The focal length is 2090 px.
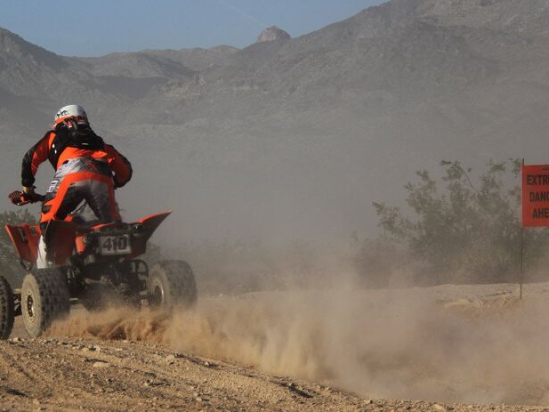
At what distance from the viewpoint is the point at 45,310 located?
16.6 metres

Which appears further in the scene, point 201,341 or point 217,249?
point 217,249

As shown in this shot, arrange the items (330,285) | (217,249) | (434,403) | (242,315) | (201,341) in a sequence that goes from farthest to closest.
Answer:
(217,249), (330,285), (242,315), (201,341), (434,403)

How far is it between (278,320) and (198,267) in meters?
40.0

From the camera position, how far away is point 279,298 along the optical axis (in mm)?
26563

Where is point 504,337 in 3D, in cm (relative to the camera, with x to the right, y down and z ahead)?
(246, 140, 2231)

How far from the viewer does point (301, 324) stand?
19939 millimetres

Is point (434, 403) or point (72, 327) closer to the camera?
point (434, 403)

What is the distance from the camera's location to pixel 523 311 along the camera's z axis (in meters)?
25.3

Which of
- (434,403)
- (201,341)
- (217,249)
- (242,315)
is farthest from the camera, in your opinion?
(217,249)

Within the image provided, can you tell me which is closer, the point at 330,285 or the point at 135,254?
the point at 135,254

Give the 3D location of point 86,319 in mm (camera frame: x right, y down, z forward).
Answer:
(-1580, 951, 17602)

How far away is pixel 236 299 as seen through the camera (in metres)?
28.5

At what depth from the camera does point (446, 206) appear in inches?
1973

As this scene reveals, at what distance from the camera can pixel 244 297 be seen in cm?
2931

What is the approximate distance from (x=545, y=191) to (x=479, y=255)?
14.0 m

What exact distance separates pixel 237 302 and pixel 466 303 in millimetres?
2946

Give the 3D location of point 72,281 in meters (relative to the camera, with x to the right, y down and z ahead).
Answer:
(-1.69, 0.63, 17.48)

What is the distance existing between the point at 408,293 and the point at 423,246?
60.8ft

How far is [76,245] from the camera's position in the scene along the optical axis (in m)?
17.4

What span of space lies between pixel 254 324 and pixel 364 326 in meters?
2.96

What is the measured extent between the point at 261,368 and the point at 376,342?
16.4ft

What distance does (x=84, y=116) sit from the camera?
59.0 ft
